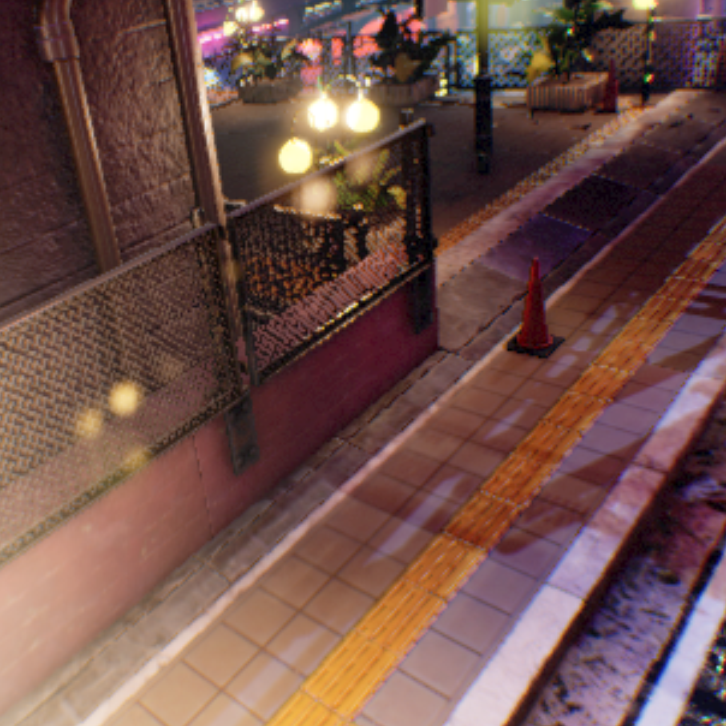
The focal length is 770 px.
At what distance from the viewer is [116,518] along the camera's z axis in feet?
14.7

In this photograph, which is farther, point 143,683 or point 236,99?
point 236,99

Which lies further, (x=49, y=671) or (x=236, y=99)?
(x=236, y=99)

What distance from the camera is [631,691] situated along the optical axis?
461 centimetres

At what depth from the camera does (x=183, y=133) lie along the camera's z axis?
19.1ft

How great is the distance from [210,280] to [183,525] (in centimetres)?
169

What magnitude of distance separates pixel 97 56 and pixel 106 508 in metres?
3.23

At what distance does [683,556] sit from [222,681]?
3017 mm

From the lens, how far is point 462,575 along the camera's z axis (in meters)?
5.05

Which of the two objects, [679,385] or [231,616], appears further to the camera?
[679,385]

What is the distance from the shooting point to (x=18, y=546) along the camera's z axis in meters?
3.70

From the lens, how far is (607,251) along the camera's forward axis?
9200mm

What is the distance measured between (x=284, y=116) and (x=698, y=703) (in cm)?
1404

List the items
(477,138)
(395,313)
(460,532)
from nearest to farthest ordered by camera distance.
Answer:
(460,532)
(395,313)
(477,138)

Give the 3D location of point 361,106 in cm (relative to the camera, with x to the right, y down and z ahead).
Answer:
(-5, -234, 700)

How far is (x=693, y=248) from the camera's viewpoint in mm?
9078

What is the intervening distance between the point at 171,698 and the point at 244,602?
77cm

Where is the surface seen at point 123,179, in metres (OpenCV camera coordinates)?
(-1.88, -1.44, 5.68)

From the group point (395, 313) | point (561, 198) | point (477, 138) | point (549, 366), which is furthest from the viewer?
point (477, 138)

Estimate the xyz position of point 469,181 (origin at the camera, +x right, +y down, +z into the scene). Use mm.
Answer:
(1399, -2588, 11213)

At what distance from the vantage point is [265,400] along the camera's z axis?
17.8 ft

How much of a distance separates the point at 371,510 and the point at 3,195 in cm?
337

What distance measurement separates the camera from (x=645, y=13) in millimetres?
14561
